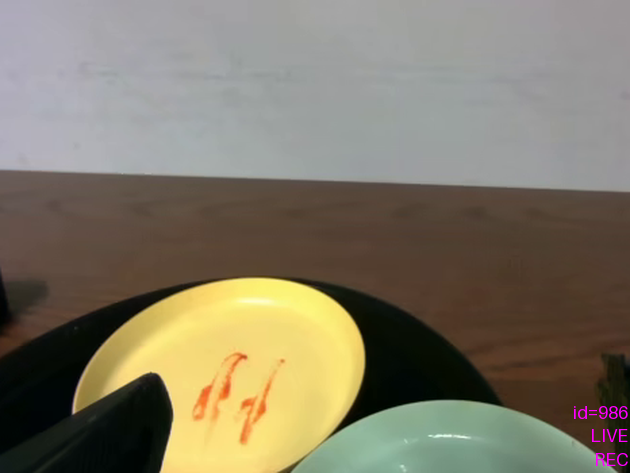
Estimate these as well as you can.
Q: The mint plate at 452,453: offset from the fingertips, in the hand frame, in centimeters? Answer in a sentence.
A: Go 4.4 cm to the right, 14.2 cm down and 10.5 cm forward.
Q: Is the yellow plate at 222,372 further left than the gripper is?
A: Yes.
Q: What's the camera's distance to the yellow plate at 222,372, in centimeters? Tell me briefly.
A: 30.7 cm or so.
